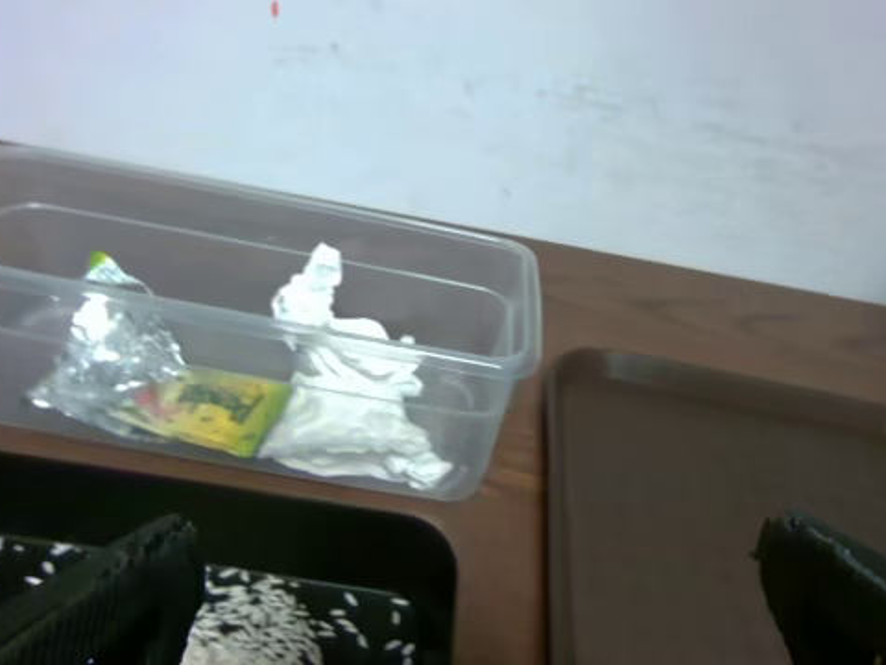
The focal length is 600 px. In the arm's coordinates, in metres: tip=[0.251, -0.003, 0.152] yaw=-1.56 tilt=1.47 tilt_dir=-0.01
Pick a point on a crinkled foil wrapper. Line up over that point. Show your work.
Crinkled foil wrapper: at (124, 357)
Where the gripper would land: below the image
Offset right in the image ≈ -0.137 m
Offset up in the image ≈ 0.150 m
Image right, in the arm's axes = (cos(yaw), sin(yaw)) = (cos(-1.56), sin(-1.56)) = (0.011, -1.000)
Image up, in the arm's axes = (-sin(yaw), cos(yaw)) = (1.000, 0.011)
Move = offset right · image right + offset up · image up = -0.137 · (0.011, -1.000) + 0.150 · (1.000, 0.011) = (0.148, 0.139) m
New position = tip + move = (0.251, -0.003) + (0.148, 0.139) = (0.399, 0.136) m
Length of the move = √(0.148² + 0.139²) = 0.203 m
Lined up already (within 0.02 m)? 0.203 ≥ 0.02, so no
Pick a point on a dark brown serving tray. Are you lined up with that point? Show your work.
Dark brown serving tray: at (693, 449)
Where the gripper would land: below the image
Offset right in the image ≈ 0.170 m
Offset up in the image ≈ 0.220 m
Image right, in the arm's axes = (cos(yaw), sin(yaw)) = (cos(-1.56), sin(-1.56)) = (0.011, -1.000)
Image up, in the arm's axes = (-sin(yaw), cos(yaw)) = (1.000, 0.011)
Move = offset right · image right + offset up · image up = 0.170 · (0.011, -1.000) + 0.220 · (1.000, 0.011) = (0.222, -0.168) m
New position = tip + move = (0.251, -0.003) + (0.222, -0.168) = (0.473, -0.171) m
Length of the move = √(0.222² + (-0.168)²) = 0.278 m
Lined up (within 0.02 m)? 0.278 ≥ 0.02, so no
